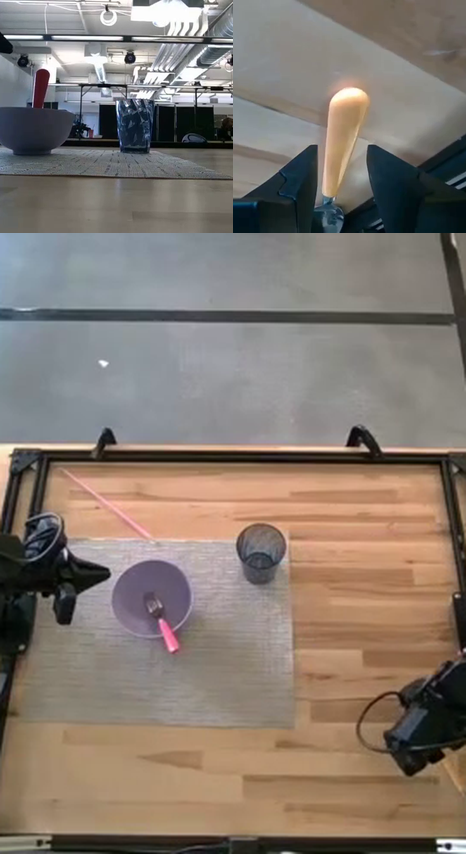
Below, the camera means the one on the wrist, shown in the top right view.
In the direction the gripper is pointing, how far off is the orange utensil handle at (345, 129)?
Approximately 0.4 in.
